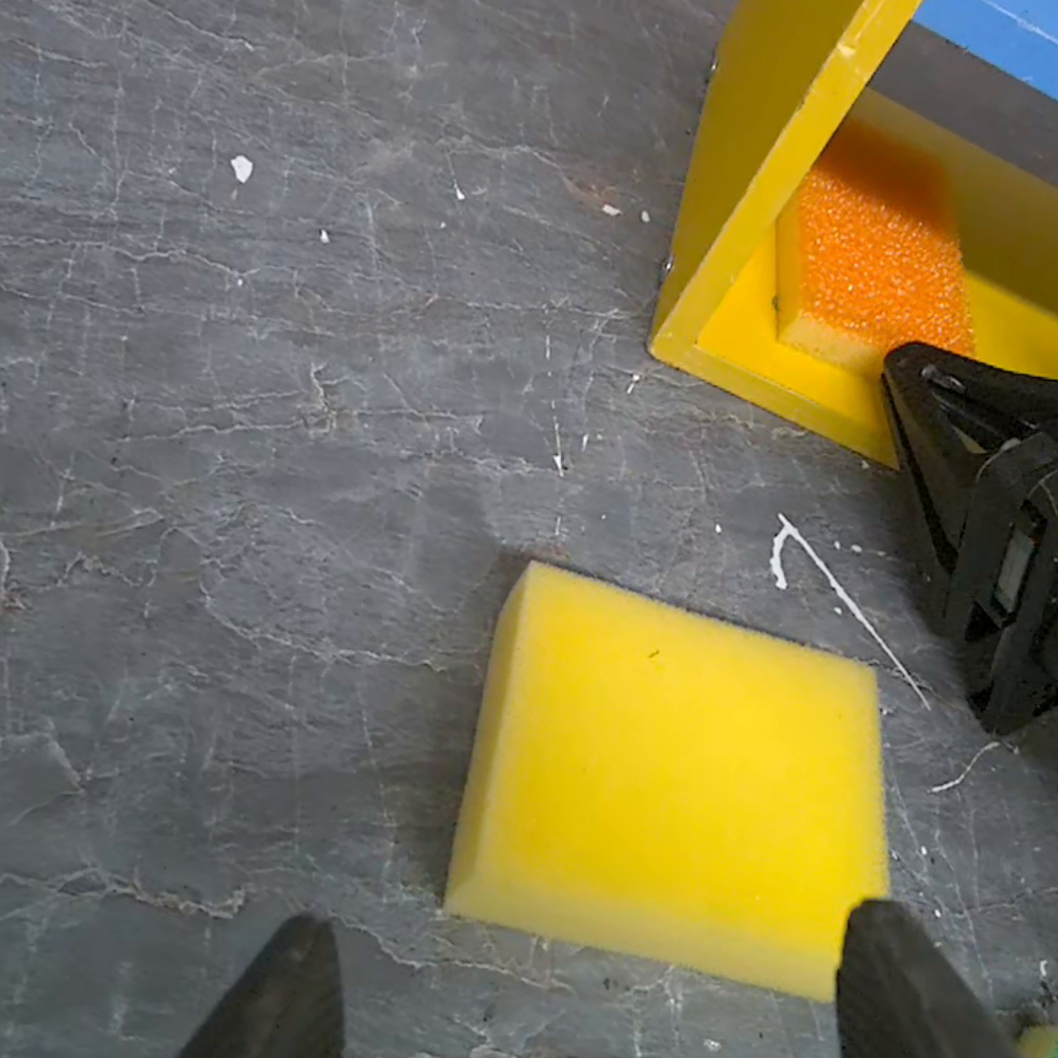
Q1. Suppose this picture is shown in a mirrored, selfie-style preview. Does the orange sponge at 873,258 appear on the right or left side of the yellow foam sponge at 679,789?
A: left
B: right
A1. A

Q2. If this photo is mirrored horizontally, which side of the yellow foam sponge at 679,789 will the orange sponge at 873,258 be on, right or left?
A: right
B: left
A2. B

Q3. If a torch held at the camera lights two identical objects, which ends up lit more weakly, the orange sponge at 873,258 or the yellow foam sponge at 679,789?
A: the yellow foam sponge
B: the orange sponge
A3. B

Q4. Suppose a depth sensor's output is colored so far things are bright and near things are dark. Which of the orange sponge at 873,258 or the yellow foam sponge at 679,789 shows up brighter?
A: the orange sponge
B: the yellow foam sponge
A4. A

